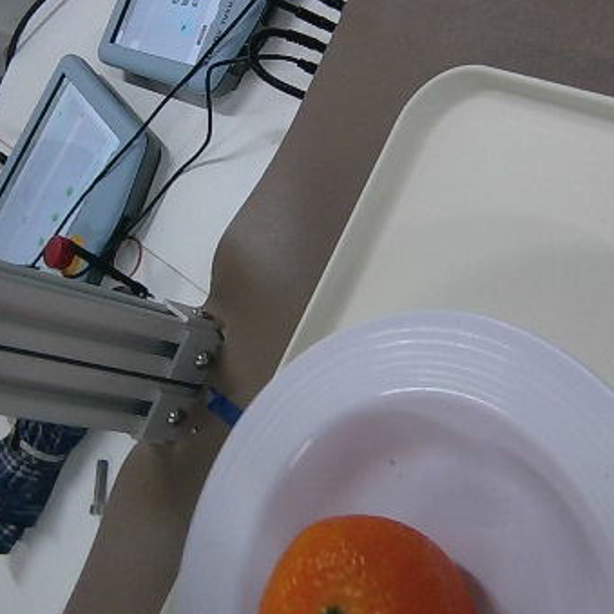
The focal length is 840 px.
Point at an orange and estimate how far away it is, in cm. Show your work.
Position in the image: (361, 585)
Edge pixels: (267, 585), (466, 585)
Size in pixels = 466 - 267 = 199 px
Physical size ~ 5.7 cm
Depth = focal length * physical size / size in pixels = 840 * 5.7 / 199 = 24.1 cm
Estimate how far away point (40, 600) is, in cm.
66.3
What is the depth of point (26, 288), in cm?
36.2
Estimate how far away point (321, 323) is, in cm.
37.9
